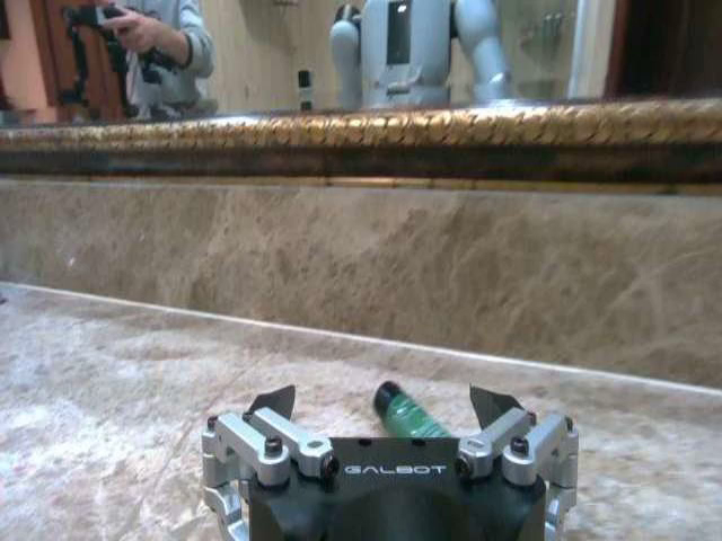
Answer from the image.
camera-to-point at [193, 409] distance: 0.305 meters
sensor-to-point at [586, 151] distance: 0.295 meters
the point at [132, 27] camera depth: 1.069 meters
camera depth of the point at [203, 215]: 0.437 meters
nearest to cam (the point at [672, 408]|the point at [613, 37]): the point at [672, 408]
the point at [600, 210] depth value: 0.304 meters
